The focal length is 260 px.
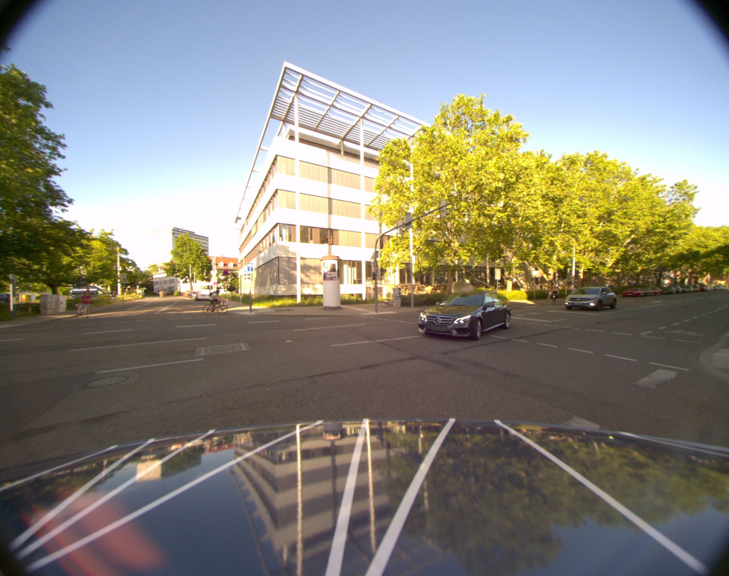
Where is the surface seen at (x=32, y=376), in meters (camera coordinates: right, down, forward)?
(-6.81, 1.74, 5.23)

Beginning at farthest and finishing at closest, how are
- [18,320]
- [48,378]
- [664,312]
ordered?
1. [664,312]
2. [18,320]
3. [48,378]

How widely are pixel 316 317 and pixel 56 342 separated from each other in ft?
34.5

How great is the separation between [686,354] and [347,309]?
673 inches

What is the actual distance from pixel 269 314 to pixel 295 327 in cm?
753

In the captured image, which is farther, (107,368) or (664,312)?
(664,312)

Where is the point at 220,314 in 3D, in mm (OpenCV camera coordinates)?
(-10163, 1674, 17834)

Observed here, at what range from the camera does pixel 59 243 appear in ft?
64.7

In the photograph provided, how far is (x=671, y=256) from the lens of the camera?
5025 centimetres

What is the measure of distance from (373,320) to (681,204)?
51.2 meters

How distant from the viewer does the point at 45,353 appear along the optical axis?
720 centimetres

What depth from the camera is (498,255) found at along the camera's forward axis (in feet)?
99.5

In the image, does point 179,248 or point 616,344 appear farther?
point 179,248

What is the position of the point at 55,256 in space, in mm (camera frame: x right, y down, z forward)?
(-27686, -3094, 22827)

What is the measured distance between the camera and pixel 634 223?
34570mm

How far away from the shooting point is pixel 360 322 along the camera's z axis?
511 inches

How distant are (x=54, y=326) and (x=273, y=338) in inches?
534

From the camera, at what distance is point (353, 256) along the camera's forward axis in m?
32.8

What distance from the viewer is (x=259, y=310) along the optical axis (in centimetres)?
2041

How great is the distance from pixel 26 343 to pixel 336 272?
48.0 ft

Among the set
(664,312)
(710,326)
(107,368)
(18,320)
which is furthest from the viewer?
(664,312)

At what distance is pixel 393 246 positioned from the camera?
23007 millimetres

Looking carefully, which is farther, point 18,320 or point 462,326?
point 18,320
